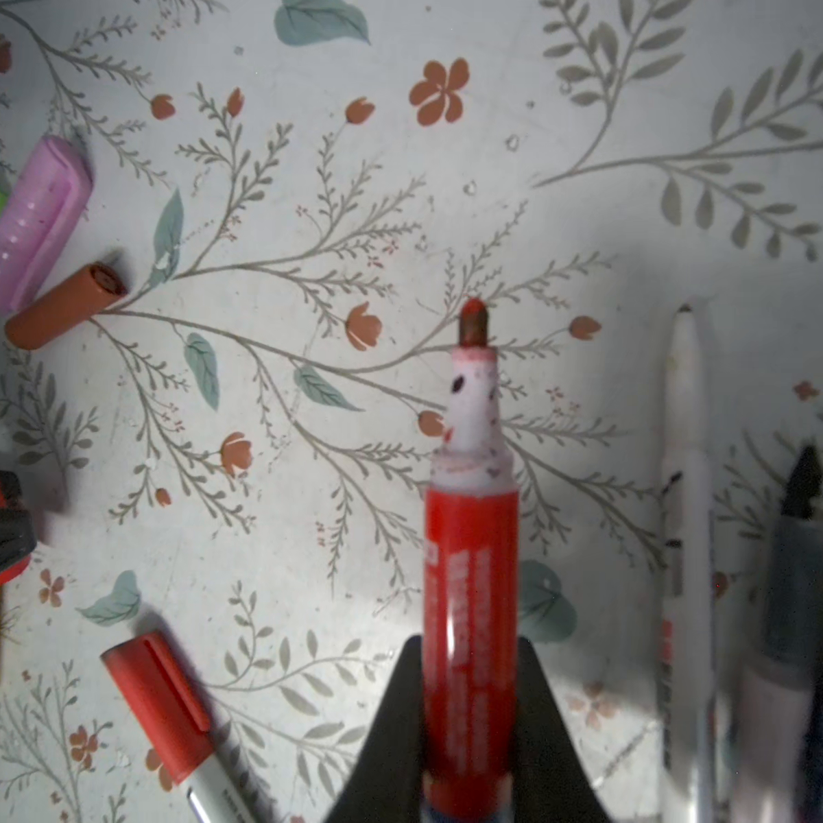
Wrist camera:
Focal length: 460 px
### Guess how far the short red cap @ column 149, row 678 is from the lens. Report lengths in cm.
Along the camera's viewing axis, the short red cap @ column 149, row 678 is 13.4 centimeters out.

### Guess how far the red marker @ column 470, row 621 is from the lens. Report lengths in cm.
Along the camera's viewing axis, the red marker @ column 470, row 621 is 6.2 centimeters out.

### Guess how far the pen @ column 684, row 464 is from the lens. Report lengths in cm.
Along the camera's viewing axis, the pen @ column 684, row 464 is 9.7 centimeters out.

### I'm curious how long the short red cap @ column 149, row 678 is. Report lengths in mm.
Judging from the image, the short red cap @ column 149, row 678 is about 39 millimeters long.

